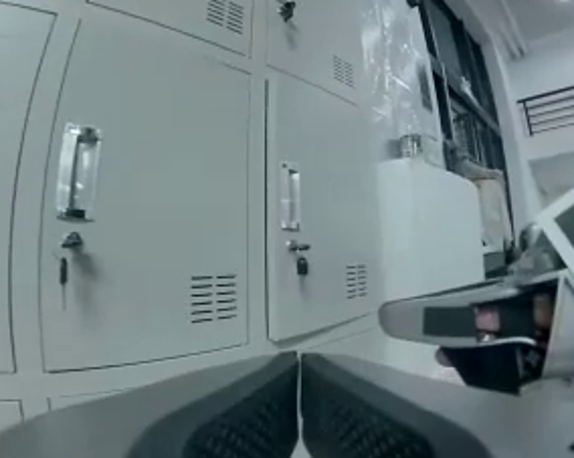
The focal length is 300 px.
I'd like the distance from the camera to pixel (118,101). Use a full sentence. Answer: Pixel (118,101) sits 333 millimeters from the camera.
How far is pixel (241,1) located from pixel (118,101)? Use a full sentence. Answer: A string stretched from pixel (241,1) to pixel (118,101) would measure 303 millimeters.
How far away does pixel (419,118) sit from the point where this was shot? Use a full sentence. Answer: Pixel (419,118) is at a depth of 878 millimeters.
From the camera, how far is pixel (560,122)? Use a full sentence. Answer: The camera's distance to pixel (560,122) comes out to 4511 millimeters.
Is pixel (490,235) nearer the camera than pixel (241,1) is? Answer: no
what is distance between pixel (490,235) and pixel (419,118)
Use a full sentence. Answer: As the crow flies, pixel (490,235) to pixel (419,118) is 2076 millimeters.
